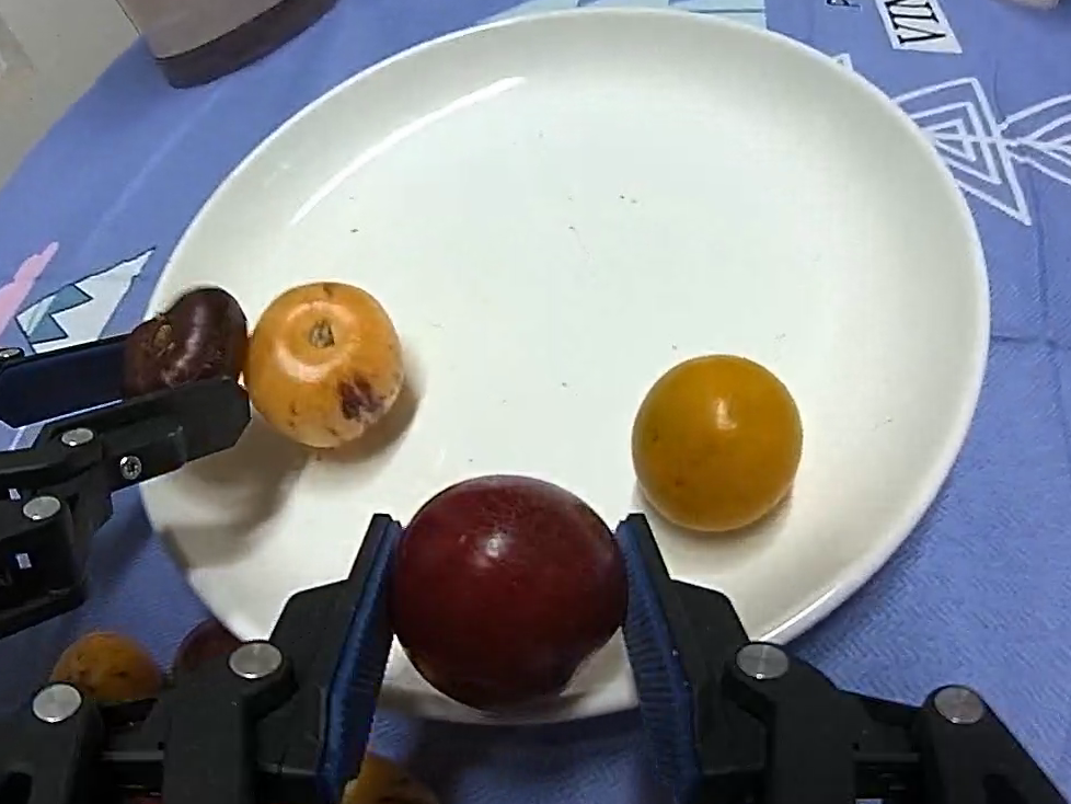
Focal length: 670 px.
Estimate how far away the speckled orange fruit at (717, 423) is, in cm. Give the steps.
Physical span ≈ 3.7 cm
Opposite edges: (717, 355), (717, 531)
Span in the image = 531 − 355 = 176 px
Distance from the camera = focal length × physical span / span in the image = 670 × 3.7 / 176 = 14.1 cm
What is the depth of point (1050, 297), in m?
0.160
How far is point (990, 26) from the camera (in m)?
0.243
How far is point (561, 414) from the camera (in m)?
0.182
